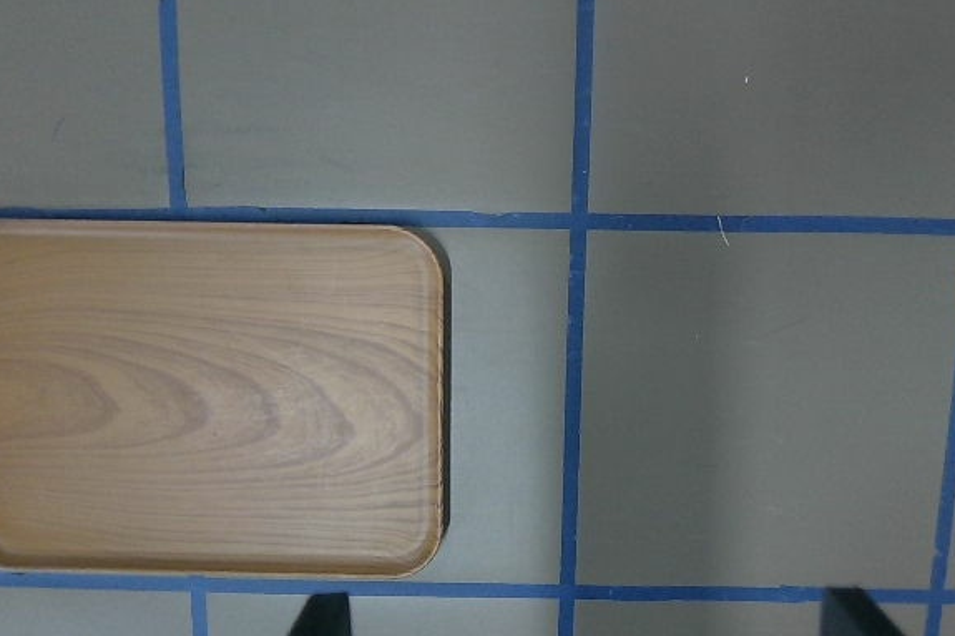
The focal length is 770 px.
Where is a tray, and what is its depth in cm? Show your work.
Position in the image: (201, 397)
Edge pixels: (214, 574), (220, 224)
Apparent size = sqrt((220 - 214)^2 + (574 - 224)^2) = 350 px
True size ≈ 22.6 cm
Distance = focal length * true size / apparent size = 770 * 22.6 / 350 = 49.7 cm
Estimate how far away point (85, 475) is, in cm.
48.7
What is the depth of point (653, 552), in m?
0.497
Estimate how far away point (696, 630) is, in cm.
50.5
